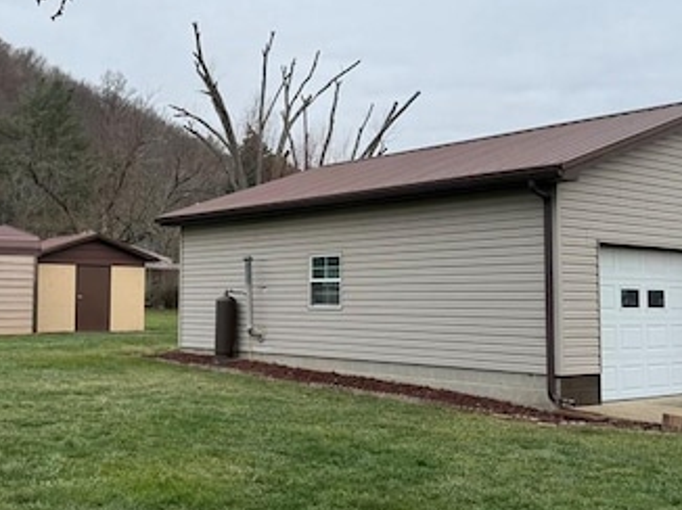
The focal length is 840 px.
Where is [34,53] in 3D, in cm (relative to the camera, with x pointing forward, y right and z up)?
(4031, -1517, 998)

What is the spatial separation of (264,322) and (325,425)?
641cm

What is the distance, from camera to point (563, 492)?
5.88 metres

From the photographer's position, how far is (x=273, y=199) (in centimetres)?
1451

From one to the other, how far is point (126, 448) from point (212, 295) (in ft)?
29.6

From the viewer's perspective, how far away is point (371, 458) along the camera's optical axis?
6.70m

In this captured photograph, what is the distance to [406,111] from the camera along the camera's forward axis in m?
34.0

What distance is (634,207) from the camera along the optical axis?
37.4 ft

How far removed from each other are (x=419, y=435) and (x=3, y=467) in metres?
3.74

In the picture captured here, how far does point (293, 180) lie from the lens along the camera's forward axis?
17268 mm

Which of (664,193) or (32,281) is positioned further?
(32,281)

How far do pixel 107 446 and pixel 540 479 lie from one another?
11.1 ft

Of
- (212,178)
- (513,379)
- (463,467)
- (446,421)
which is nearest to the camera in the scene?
(463,467)

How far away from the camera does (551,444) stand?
7.82 meters

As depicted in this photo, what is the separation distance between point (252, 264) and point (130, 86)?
1079 inches

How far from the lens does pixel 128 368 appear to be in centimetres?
1305

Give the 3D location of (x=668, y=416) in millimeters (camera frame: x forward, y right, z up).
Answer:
(9472, 3508, -1748)

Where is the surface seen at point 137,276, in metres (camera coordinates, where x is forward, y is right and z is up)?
(24.64, -6.09, -0.66)

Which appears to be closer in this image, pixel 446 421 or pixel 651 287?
pixel 446 421

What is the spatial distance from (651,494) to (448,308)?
564 centimetres

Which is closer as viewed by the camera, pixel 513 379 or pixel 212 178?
pixel 513 379

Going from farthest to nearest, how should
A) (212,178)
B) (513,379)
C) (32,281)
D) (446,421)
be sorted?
(212,178), (32,281), (513,379), (446,421)

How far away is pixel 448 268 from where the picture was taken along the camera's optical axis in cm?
1146
